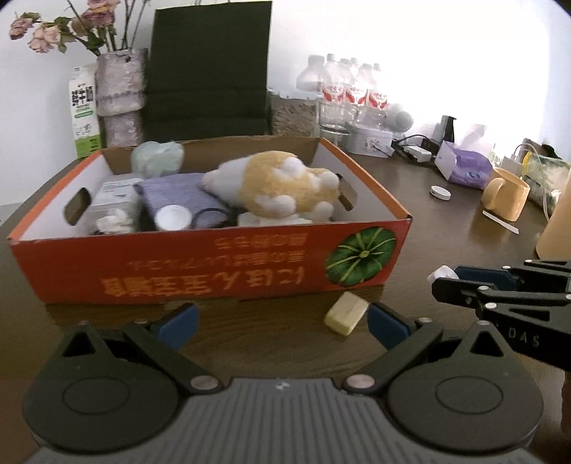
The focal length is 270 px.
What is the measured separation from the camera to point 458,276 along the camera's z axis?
0.18 meters

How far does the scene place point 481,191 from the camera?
0.48 m

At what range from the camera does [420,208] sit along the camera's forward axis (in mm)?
372

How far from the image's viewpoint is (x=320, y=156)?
362 mm

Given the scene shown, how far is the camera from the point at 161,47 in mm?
399

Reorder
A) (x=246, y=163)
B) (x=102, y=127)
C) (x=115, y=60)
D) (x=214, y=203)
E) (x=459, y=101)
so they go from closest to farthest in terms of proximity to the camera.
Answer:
(x=246, y=163) < (x=214, y=203) < (x=115, y=60) < (x=102, y=127) < (x=459, y=101)

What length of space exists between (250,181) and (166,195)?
3.42 inches

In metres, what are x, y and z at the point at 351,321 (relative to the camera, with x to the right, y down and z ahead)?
(0.049, 0.060, 0.182)

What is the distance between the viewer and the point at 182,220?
8.49 inches

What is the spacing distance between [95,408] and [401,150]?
0.73 metres

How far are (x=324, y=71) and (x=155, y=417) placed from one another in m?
0.69

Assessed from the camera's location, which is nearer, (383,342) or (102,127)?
(383,342)

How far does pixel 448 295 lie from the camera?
16.3cm

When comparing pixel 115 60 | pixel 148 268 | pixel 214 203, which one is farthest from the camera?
pixel 115 60

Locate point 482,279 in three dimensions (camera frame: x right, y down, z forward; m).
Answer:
(0.153, 0.031, 0.161)

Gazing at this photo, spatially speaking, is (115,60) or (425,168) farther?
(425,168)

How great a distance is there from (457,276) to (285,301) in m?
0.14

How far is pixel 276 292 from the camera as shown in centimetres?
20.5

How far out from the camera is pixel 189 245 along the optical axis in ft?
0.53

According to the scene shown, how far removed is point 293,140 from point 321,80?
32.2 cm

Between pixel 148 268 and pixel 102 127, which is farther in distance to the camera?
pixel 102 127

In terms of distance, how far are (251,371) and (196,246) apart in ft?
0.29

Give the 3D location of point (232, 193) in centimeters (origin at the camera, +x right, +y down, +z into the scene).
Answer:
(-4.8, -4.3, 24.8)
